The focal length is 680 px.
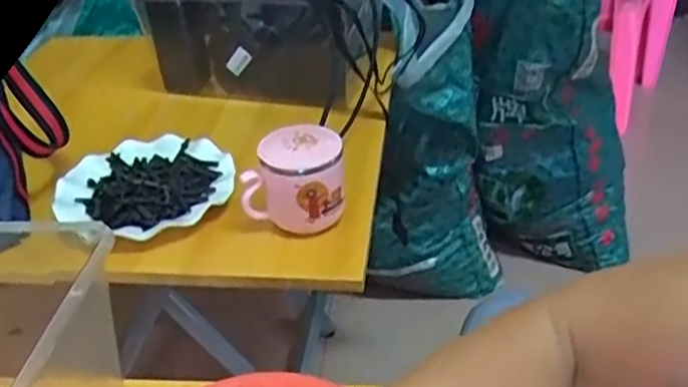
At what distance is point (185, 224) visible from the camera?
0.656 meters

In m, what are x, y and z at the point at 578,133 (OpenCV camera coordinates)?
(0.414, -0.105, 1.206)

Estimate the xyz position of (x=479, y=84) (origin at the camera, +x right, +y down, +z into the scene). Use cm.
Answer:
(21.7, -17.4, 109.1)

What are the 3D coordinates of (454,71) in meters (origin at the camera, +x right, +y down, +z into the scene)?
(0.163, -0.179, 1.003)

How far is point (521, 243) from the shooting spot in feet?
4.344

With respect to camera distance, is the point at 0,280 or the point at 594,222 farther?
the point at 594,222

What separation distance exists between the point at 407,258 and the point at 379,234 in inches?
2.76

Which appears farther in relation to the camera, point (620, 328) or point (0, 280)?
point (0, 280)

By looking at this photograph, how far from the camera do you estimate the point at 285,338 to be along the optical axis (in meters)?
1.182

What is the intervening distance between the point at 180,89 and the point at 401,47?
315mm

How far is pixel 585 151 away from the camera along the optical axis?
1243mm

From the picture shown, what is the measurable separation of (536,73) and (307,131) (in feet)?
1.769

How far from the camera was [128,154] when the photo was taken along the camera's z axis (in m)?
0.765

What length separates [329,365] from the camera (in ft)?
3.989

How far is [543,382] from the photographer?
1.048 ft

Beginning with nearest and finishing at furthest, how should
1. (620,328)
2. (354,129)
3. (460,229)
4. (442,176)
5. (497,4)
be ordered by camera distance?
(620,328) < (354,129) < (497,4) < (442,176) < (460,229)

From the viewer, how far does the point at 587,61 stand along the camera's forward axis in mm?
1105

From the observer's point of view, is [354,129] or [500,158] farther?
[500,158]

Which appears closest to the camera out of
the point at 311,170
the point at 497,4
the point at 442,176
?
the point at 311,170

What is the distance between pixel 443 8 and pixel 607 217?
1.873 feet

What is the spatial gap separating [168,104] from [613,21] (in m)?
1.095

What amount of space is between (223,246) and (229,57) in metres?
0.333

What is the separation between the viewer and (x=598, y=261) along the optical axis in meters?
1.311
